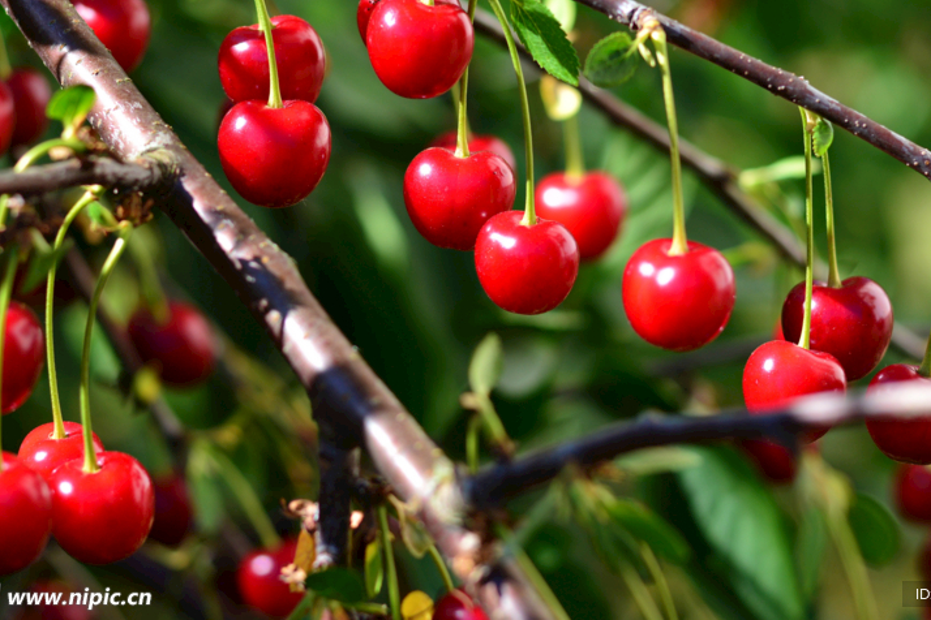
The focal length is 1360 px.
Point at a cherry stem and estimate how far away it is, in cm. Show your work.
Location: (89, 339)
Endpoints: (84, 469), (123, 222)
Size in pixels = sqrt((123 - 84)^2 + (469 - 222)^2) = 250 px
True size ≈ 3.9 cm
Depth = focal length * true size / size in pixels = 1360 * 3.9 / 250 = 21.2 cm
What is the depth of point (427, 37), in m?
0.215
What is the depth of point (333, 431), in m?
0.206
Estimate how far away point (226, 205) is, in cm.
21.5
